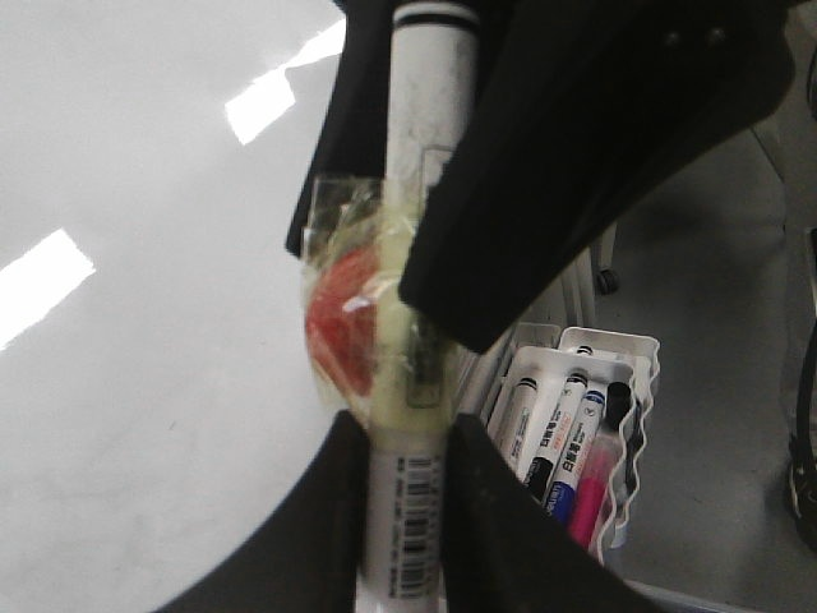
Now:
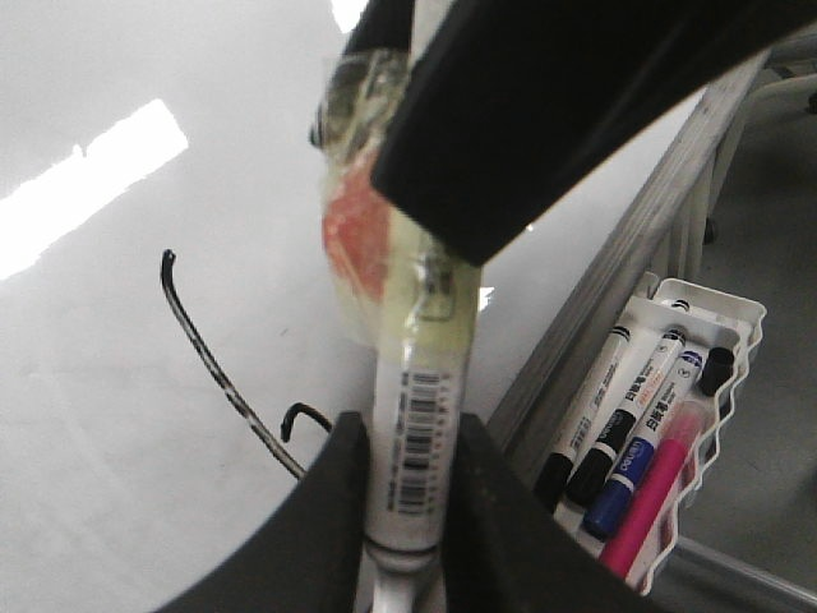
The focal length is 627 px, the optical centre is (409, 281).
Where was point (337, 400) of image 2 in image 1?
[232, 483]
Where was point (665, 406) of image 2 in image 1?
[577, 447]
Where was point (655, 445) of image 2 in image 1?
[574, 486]
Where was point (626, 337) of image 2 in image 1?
[533, 387]
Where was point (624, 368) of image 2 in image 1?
[536, 416]
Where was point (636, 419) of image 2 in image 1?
[553, 464]
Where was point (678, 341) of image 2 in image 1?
[580, 383]
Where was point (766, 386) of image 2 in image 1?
[689, 418]
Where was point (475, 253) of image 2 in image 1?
moved
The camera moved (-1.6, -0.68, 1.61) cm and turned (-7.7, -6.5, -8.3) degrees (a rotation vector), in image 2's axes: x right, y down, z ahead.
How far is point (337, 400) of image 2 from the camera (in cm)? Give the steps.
In image 1: (232, 483)
Lens distortion: small
With the camera's turn undone = (232, 483) rotated by (7.7, 6.5, 8.3) degrees = (291, 369)
Parallax in x = 291 − 337 = -46 px
Pixels from centre = 291 − 409 = -118 px
Depth = (focal length × move right − pixels from centre × move ahead) ÷ parallax = (627 × (-1.6) − (-118) × 1.61) ÷ (-46) = (-1003.2 − (-189.98)) ÷ (-46) = -813.22 ÷ (-46) = 17.7 cm
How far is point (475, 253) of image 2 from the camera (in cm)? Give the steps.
In image 1: it moved, so can't triangulate
Depth by eye ≈ 9.1 cm
